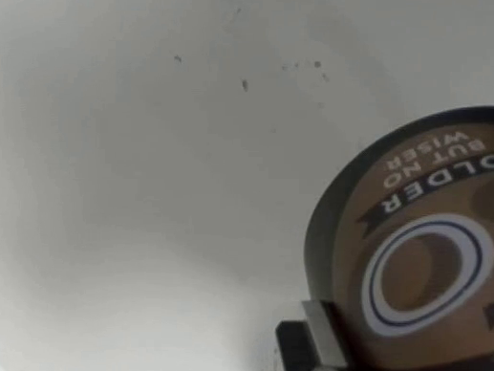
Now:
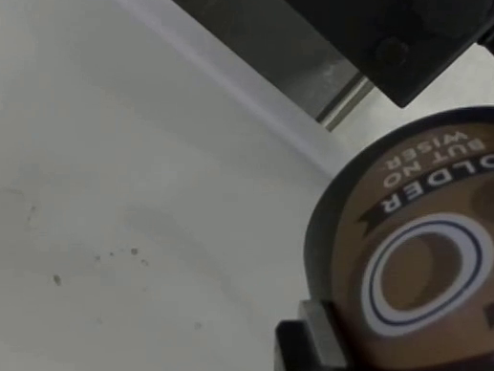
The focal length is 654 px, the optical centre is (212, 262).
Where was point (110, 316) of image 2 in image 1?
[283, 128]
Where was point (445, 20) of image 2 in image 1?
out of view
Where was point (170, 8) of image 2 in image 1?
out of view
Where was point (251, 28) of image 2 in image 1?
out of view
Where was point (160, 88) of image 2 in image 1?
out of view
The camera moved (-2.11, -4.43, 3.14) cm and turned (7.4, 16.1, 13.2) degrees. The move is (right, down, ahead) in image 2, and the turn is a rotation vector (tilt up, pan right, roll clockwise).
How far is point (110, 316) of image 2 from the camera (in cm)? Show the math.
Same point in image 1: (283, 128)
Lens distortion: small
Corrected for the turn = (283, 128) rotated by (-7.4, -16.1, -13.2) degrees = (77, 221)
Parallax in y = 221 - 316 = -95 px
Pixels from centre = 221 - 262 = -41 px
Depth = (focal length · move down - pixels from centre · move ahead) / parallax = (654 · (-4.43) - (-41) · 3.14) / (-95) = (-2897.22 - (-128.74)) / (-95) = -2768.48 / (-95) = 29.1 cm
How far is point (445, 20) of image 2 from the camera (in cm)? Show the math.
Same point in image 1: out of view, so can't triangulate
Depth ≈ 23.6 cm
